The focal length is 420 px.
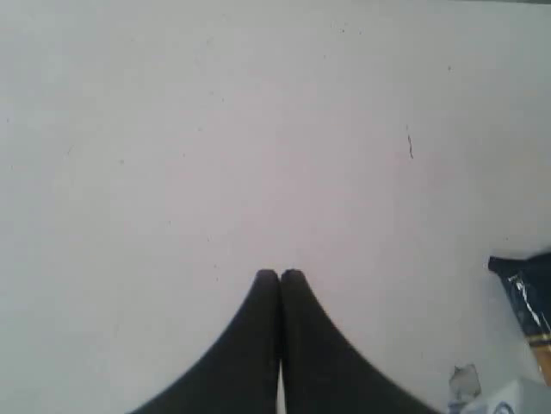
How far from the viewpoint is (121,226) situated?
370mm

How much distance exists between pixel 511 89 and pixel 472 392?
32.3 cm

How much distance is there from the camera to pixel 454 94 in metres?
0.458

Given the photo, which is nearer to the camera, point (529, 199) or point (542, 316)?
point (542, 316)

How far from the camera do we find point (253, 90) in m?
0.469

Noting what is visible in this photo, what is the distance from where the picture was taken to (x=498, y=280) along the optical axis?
1.096ft

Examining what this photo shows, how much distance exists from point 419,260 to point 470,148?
13.8 cm

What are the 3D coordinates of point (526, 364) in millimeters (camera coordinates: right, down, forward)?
(175, 123, 298)

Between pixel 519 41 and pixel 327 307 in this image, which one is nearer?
pixel 327 307

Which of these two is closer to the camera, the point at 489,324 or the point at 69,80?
the point at 489,324

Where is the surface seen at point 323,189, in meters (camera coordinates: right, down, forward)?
(0.045, 0.001, 0.389)

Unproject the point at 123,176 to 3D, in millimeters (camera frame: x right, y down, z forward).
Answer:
(-143, -11, 403)

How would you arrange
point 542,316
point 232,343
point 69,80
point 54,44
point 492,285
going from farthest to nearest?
1. point 54,44
2. point 69,80
3. point 492,285
4. point 542,316
5. point 232,343

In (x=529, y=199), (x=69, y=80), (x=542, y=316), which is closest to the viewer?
(x=542, y=316)

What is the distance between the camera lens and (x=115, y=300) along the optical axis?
33.1 cm

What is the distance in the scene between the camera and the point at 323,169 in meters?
0.402

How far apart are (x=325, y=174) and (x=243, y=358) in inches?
13.05

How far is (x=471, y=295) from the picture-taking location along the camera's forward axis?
328mm

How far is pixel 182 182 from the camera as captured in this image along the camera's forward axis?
39.7cm

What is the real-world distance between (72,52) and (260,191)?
12.30 inches

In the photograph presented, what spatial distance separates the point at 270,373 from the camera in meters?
0.070

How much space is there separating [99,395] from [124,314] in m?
0.056

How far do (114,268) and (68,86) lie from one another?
9.64 inches
